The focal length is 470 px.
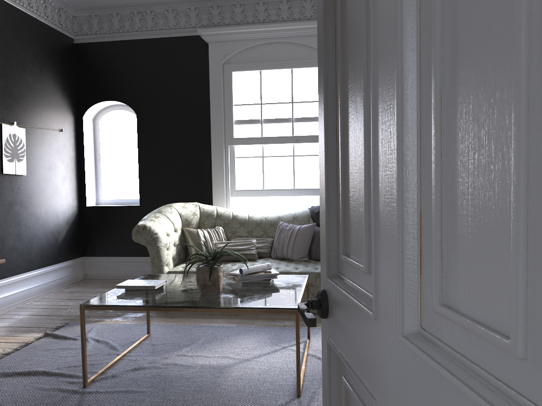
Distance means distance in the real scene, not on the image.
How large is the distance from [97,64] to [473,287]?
23.5 feet

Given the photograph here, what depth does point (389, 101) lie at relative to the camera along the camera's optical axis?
792mm

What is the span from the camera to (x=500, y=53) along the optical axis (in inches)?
20.5

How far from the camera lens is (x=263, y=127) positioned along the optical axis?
6.44m

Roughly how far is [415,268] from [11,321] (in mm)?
5057

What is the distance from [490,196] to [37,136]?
252 inches

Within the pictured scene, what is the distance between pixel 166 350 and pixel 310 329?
4.28 ft

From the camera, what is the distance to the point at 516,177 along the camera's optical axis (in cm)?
48

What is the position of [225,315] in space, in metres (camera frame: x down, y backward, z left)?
(1.06, -4.84, 0.47)

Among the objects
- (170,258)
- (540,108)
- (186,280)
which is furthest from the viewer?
(170,258)

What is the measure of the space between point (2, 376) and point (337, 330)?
3098 mm

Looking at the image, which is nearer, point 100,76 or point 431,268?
point 431,268

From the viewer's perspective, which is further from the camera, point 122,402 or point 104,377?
point 104,377

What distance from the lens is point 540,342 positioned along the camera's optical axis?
1.53 feet

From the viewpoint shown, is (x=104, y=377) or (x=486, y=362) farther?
(x=104, y=377)

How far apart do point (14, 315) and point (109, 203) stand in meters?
2.55

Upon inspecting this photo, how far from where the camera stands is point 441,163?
65 centimetres

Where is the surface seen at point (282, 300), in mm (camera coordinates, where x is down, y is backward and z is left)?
(581, -3088, -78)

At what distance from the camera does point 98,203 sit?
286 inches

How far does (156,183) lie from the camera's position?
679 centimetres

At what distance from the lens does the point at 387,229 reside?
0.81 m

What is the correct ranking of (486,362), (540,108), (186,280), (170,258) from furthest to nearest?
(170,258), (186,280), (486,362), (540,108)

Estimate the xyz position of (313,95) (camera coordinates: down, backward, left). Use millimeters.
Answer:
(-1571, -6326, -574)
